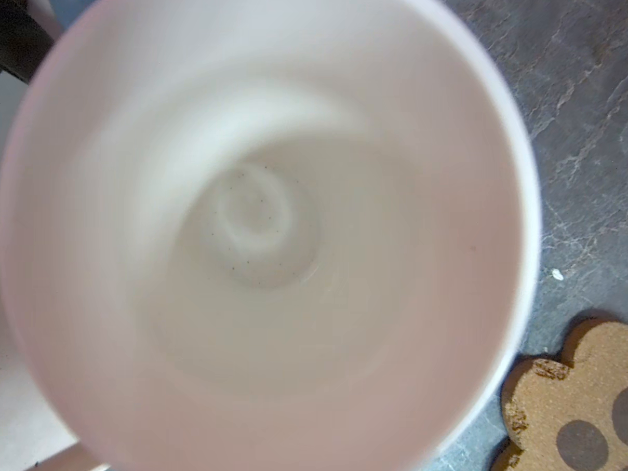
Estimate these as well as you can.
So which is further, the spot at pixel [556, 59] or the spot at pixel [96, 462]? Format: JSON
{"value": "spot at pixel [556, 59]"}
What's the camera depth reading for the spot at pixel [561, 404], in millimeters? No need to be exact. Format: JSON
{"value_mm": 172}
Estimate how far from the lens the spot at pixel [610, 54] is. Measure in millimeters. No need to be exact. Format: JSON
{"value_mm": 188}
